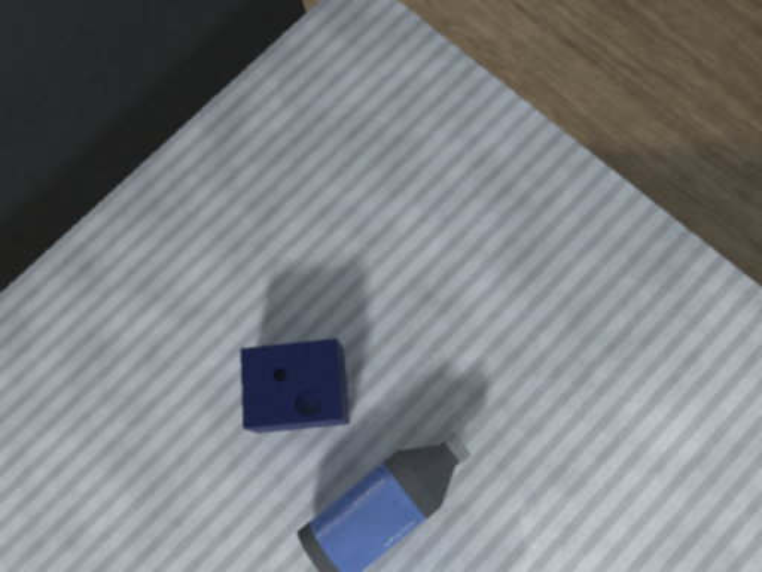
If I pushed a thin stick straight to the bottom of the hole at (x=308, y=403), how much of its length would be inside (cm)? 0.7 centimetres
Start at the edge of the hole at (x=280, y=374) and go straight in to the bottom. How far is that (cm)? 1.2 centimetres
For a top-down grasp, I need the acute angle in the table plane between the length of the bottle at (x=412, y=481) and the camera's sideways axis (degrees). 38 deg
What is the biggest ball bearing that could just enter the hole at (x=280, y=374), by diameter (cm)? 1.4 centimetres
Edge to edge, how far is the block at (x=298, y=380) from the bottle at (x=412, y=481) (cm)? 5.5 centimetres
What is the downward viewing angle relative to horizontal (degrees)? 74 deg
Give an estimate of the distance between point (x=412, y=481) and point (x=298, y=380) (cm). 15.1 centimetres
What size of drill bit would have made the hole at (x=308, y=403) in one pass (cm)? 2.6 centimetres
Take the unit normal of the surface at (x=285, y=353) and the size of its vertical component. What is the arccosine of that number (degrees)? 0 deg
